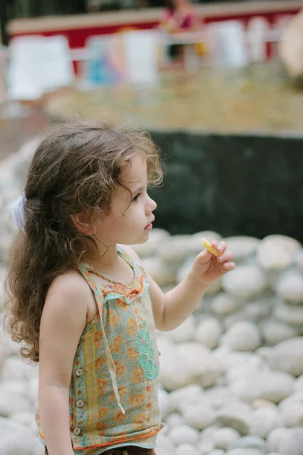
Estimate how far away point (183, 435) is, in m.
1.556
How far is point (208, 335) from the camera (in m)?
2.061
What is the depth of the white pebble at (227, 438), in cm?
151.4
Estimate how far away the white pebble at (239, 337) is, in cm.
201.4
